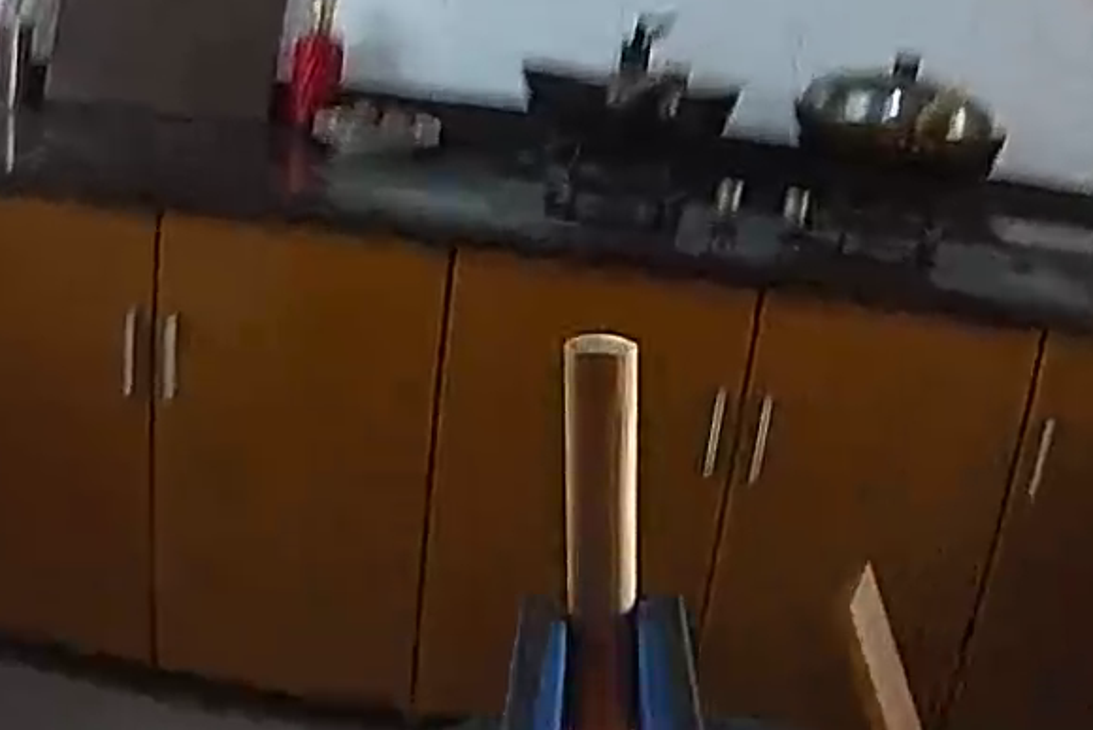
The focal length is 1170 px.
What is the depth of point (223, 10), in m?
1.805
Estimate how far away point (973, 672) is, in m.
1.551
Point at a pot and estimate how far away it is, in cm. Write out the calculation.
Location: (865, 116)
Opposite edges: (799, 97), (993, 121)
Span in the image = √((993 - 799)² + (121 - 97)²) = 195 px
Actual span ≈ 28.1 cm
Distance from the camera = focal length × actual span / span in the image = 1170 × 28.1 / 195 = 168.6 cm
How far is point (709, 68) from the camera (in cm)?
188.8
